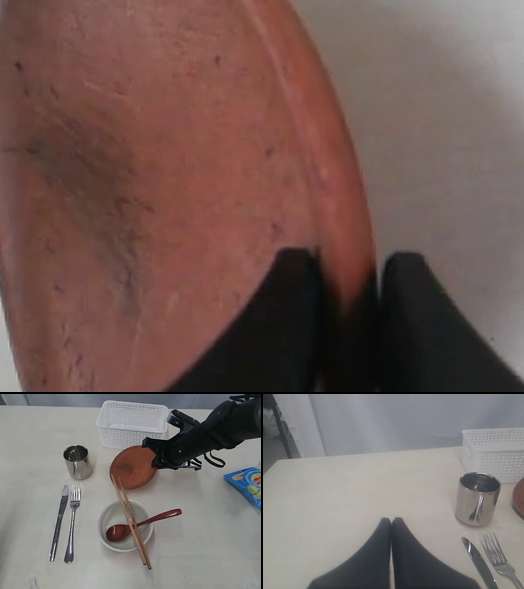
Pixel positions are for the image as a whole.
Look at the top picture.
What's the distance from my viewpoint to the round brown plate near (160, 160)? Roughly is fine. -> 18 cm
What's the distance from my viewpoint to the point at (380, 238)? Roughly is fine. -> 18 cm
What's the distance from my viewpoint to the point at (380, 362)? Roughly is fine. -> 11 cm
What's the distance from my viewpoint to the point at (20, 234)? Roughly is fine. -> 22 cm
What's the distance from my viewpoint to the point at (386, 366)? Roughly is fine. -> 11 cm
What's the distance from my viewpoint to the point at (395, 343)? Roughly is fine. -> 10 cm
